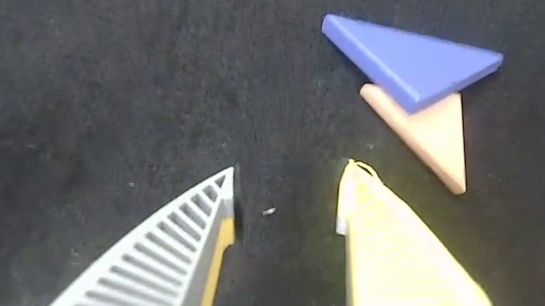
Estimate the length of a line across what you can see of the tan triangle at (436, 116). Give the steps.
Real size ≈ 2.7 cm
Opposite edges: (406, 145), (460, 94)
Size in pixels = √((460 − 406)² + (145 − 94)²) = 74 px
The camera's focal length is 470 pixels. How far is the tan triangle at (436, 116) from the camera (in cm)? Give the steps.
Distance = focal length × real size ÷ size in pixels = 470 × 2.7 ÷ 74 = 17.1 cm
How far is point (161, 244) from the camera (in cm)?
9.9
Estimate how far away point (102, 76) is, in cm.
16.7
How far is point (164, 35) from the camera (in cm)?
17.2
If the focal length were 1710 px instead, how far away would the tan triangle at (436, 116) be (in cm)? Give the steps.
Distance = focal length × real size ÷ size in pixels = 1710 × 2.7 ÷ 74 = 62.4 cm
